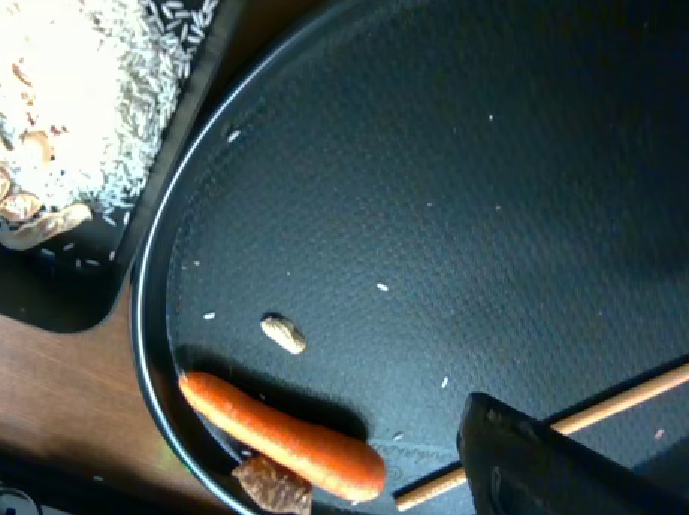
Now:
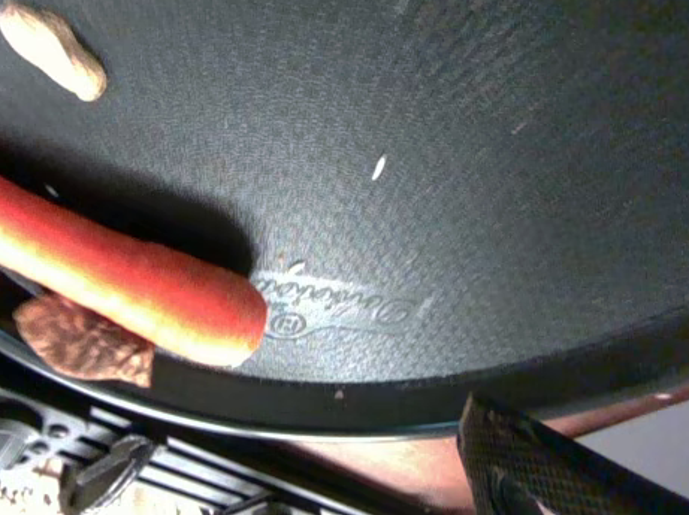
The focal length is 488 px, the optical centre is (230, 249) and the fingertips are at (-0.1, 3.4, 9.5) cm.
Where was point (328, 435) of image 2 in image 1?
out of view
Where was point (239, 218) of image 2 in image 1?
[364, 410]
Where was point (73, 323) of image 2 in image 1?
[270, 476]
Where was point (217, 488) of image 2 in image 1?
out of view
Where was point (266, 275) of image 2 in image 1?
[378, 441]
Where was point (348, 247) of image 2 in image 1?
[429, 424]
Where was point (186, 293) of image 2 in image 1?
[341, 456]
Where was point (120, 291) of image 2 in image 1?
[306, 456]
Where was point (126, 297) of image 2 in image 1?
[309, 459]
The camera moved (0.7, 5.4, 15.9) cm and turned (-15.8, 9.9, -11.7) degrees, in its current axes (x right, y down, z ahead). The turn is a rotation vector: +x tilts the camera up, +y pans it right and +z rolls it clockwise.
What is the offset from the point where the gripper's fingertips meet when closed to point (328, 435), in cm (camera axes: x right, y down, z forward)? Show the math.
Match in image 1: out of view, so can't triangulate
Estimated depth: about 22.9 cm
Right of the camera = (x - centre x) * depth / focal length = (328 - 230) * 22.9 / 488 = 4.6 cm
Down from the camera = (y - centre y) * depth / focal length = (435 - 249) * 22.9 / 488 = 8.7 cm
Offset = (right, down, depth) - fingertips = (4.6, 8.7, 22.9) - (-0.1, 3.4, 9.5) = (4.7, 5.3, 13.4) cm
Between the fingers? no
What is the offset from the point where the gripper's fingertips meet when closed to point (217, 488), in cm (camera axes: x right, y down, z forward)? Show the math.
Match in image 1: out of view, so can't triangulate
Estimated depth: about 28.4 cm
Right of the camera: about -0.8 cm
Down from the camera: about 14.1 cm
Offset = (right, down, depth) - fingertips = (-0.8, 14.1, 28.4) - (-0.1, 3.4, 9.5) = (-0.7, 10.7, 18.9) cm
Between the fingers? no
